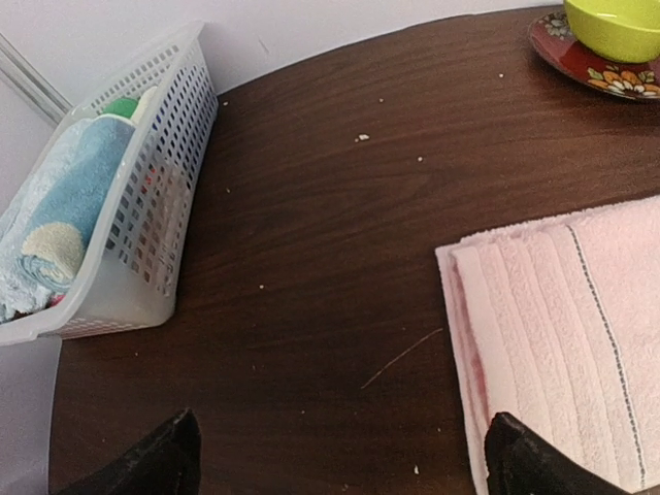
If you stood in front of the camera looking at it, would the plate located at x=562, y=51 be on your right?
1. no
2. yes
1
Which side of the image is free of the plate located at x=562, y=51, right or left?
1. left
2. right
1
